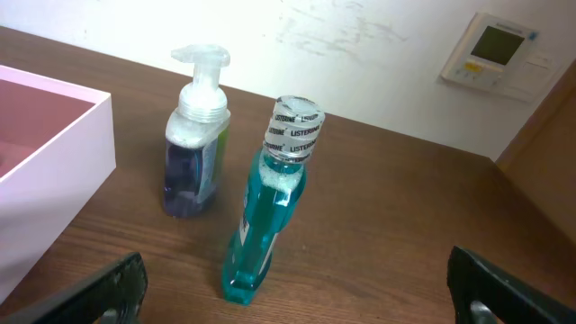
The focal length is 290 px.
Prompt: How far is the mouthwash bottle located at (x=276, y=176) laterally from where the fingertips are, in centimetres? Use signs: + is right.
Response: -0.6

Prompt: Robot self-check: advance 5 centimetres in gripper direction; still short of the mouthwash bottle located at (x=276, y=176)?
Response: Yes.

